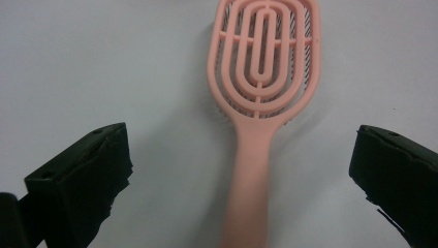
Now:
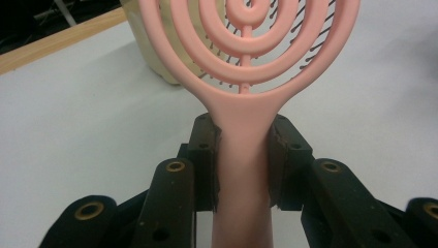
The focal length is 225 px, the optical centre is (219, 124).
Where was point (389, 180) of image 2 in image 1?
out of view
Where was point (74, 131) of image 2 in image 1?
[122, 49]
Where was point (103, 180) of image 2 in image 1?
[172, 98]
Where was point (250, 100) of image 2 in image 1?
moved
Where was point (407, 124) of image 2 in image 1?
out of view
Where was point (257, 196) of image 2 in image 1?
moved
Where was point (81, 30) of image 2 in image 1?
out of view
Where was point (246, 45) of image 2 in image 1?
moved
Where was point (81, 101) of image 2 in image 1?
[118, 15]
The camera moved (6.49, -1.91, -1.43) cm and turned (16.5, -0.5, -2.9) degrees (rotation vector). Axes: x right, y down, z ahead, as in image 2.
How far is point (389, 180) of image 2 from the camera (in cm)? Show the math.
Match in image 1: out of view, so can't triangulate
Depth by eye ≈ 18.0 cm
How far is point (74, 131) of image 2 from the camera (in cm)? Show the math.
Match in image 1: (122, 49)
Lens distortion: small
With the camera's turn undone = (122, 49) rotated by (-16.5, 0.5, 2.9) degrees = (132, 112)
Shift in x = 132 − 74 = 58 px
Pixels from centre = 132 − 219 = -87 px
Depth = (focal length × move right − pixels from centre × move ahead) / shift = (225 × 6.49 − (-87) × (-1.43)) / 58 = (1460.25 − 124.41) / 58 = 1335.84 / 58 = 23.0 cm
